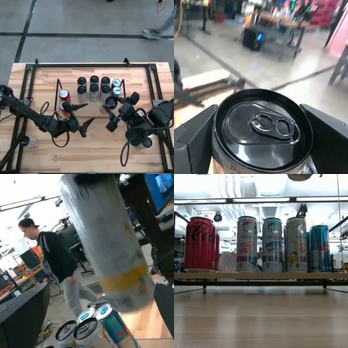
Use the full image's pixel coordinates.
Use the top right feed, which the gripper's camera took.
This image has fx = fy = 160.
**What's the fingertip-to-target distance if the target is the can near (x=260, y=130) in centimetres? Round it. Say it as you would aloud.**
three centimetres

